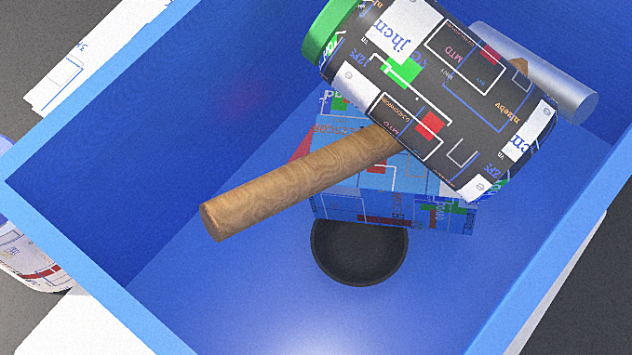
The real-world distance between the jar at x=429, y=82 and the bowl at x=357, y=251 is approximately 0.197 m.
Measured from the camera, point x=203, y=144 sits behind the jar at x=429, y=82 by 0.113 m.
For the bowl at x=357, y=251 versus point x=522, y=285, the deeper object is the bowl at x=357, y=251.
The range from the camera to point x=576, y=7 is 0.512 m.
